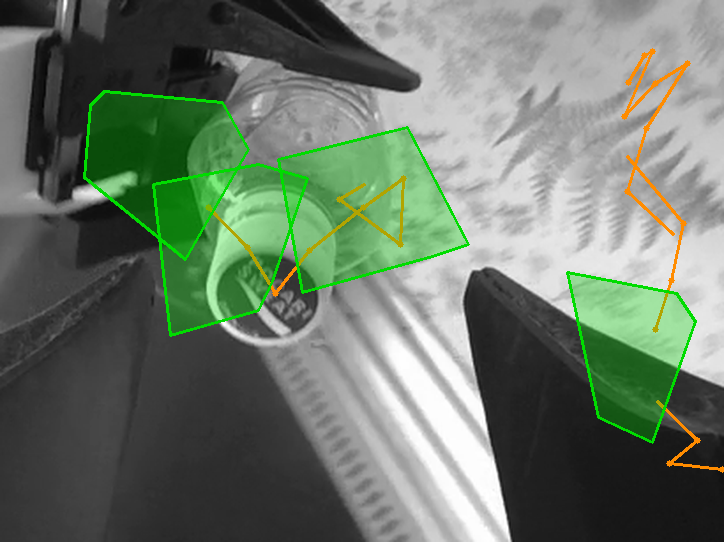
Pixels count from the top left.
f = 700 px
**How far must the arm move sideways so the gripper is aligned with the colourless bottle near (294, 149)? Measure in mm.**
left by 5 millimetres

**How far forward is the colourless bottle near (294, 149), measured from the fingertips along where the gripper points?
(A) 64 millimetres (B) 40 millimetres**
A

